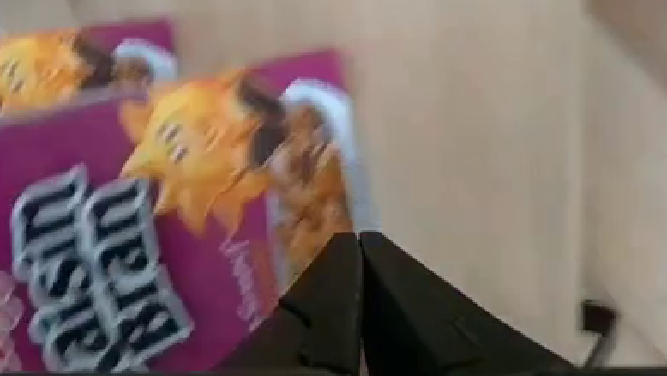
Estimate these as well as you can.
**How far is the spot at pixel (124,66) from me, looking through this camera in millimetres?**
193

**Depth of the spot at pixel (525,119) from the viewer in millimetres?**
137

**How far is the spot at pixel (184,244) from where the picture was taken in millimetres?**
132

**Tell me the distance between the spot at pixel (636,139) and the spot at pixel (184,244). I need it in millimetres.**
133

